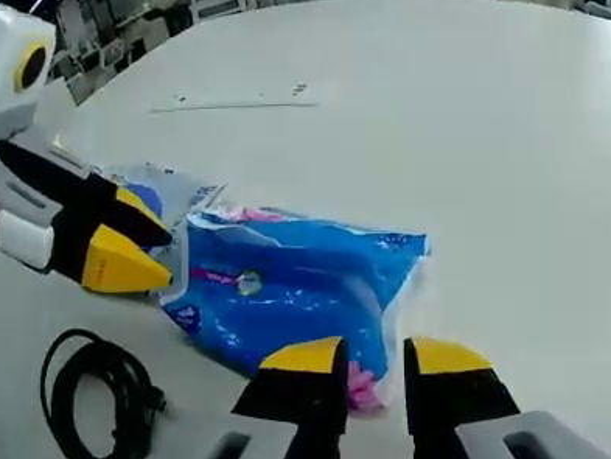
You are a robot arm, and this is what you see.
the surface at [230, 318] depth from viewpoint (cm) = 17.4
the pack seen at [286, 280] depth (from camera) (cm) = 17.0
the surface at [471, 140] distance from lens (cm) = 25.9
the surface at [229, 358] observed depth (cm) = 17.1
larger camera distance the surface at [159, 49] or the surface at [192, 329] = surface at [159, 49]
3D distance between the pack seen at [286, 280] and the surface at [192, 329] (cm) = 6.5
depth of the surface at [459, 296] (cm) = 17.7
